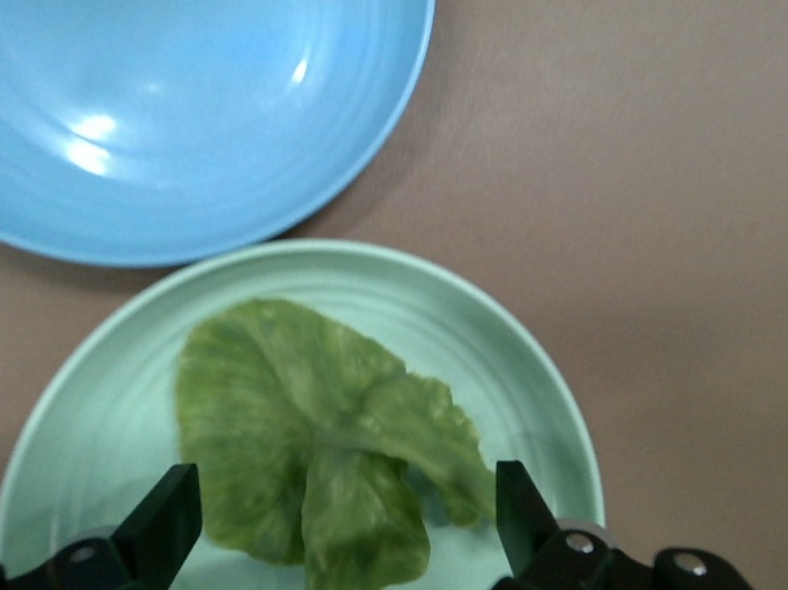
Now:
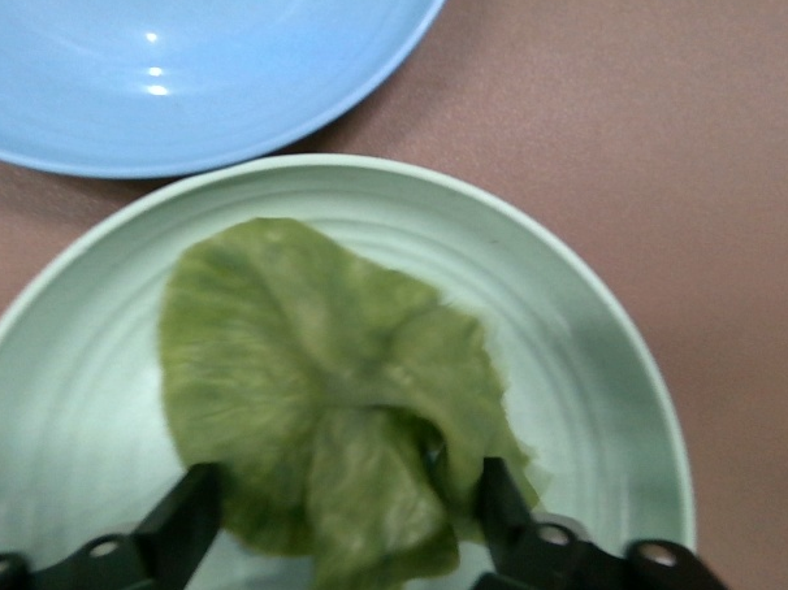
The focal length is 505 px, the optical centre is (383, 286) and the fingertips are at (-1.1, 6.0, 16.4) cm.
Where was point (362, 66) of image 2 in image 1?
[338, 158]
